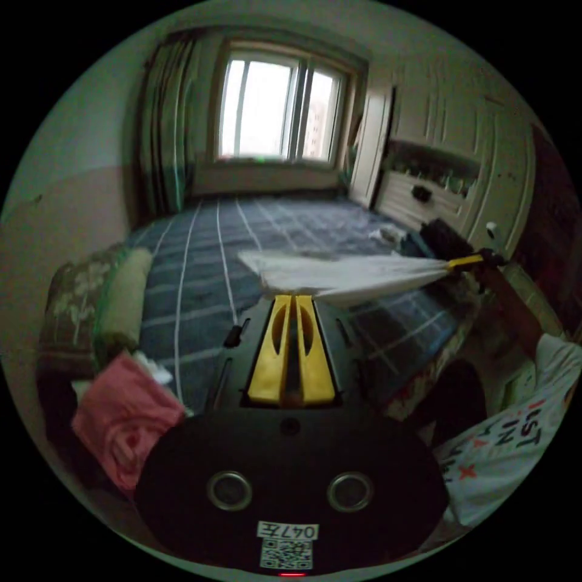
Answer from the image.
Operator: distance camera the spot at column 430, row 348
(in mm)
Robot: approximately 555 millimeters
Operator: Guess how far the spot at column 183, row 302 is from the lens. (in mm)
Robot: approximately 584 millimeters
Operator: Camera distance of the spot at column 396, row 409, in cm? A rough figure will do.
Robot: approximately 39 centimeters
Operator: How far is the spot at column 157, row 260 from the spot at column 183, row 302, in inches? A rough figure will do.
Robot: approximately 17 inches
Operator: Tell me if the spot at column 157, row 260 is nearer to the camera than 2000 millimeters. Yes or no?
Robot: yes
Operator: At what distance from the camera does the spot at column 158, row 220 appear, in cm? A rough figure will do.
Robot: approximately 124 centimeters
